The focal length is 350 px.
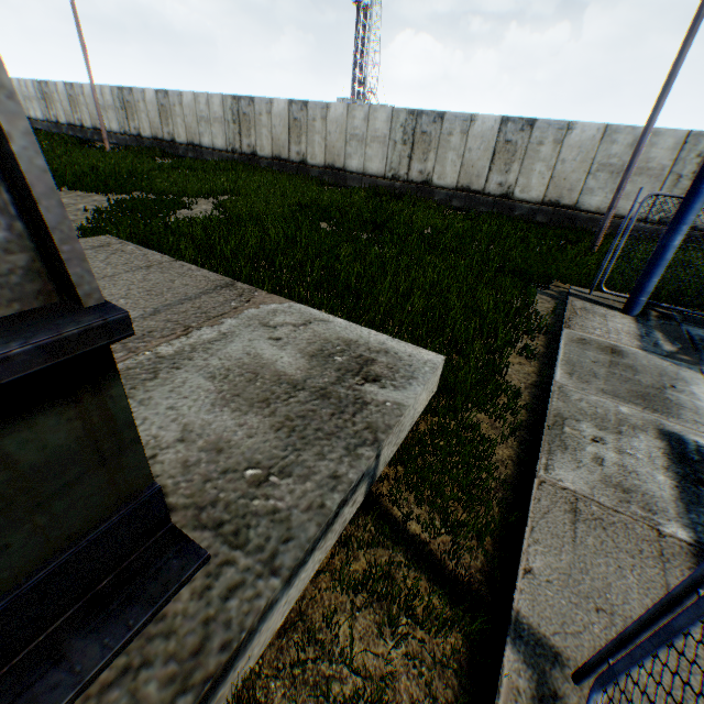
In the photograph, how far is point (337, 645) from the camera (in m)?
2.29

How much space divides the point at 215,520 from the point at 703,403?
20.1 feet

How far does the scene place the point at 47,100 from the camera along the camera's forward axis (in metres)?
29.1

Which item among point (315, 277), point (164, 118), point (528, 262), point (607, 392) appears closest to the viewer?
point (607, 392)

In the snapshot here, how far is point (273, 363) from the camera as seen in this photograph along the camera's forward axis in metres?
3.73

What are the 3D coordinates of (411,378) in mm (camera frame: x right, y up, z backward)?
(634, -285, -3725)

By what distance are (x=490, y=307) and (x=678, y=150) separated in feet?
39.3

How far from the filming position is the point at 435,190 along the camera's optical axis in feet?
54.5

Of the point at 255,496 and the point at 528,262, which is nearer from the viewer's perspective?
the point at 255,496

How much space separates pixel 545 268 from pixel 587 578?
325 inches

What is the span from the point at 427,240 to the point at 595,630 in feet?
31.3

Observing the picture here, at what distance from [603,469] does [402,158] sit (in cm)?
1685

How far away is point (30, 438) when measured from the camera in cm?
136

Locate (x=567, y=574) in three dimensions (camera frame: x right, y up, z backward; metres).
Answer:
(1.62, -1.67, -2.65)

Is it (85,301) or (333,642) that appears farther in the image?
(333,642)

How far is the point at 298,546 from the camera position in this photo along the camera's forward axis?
7.06ft

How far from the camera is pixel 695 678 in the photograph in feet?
7.17

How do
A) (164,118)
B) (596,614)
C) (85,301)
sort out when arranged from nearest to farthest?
1. (85,301)
2. (596,614)
3. (164,118)

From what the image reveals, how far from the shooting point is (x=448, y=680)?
7.25 ft

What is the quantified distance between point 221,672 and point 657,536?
136 inches

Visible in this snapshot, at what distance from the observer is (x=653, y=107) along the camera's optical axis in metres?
9.01

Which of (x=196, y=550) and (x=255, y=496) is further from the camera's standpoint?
(x=255, y=496)

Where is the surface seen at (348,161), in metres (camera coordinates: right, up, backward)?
(-0.20, 9.87, -18.20)
